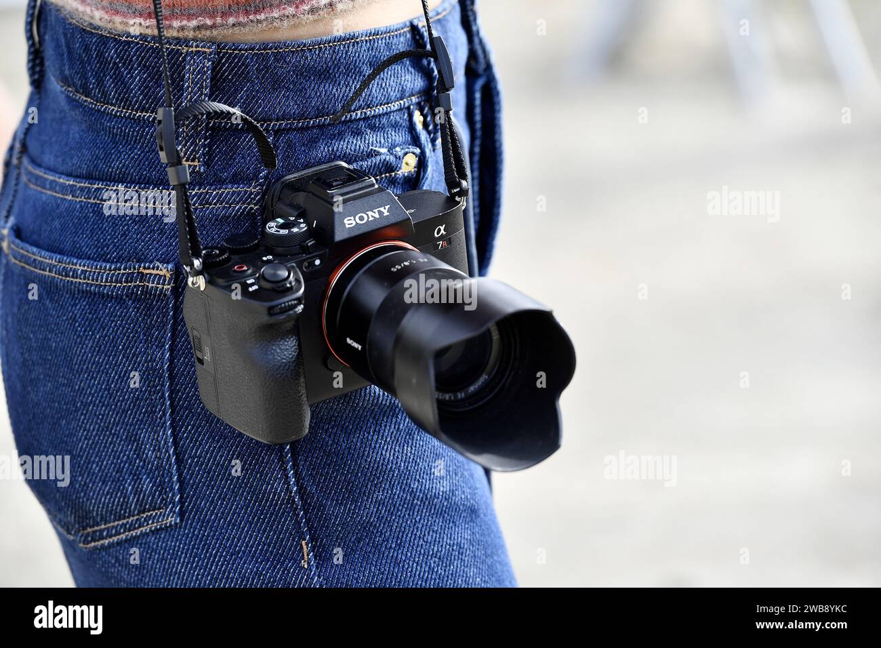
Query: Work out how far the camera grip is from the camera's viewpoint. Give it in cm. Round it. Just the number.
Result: 69
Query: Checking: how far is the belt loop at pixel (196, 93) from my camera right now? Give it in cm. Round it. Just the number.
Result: 69
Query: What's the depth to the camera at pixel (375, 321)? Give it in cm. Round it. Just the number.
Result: 69
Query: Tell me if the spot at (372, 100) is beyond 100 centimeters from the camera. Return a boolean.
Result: false
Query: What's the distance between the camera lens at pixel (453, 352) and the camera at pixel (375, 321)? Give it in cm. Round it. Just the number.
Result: 5
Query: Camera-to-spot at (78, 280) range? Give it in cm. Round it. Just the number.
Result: 72
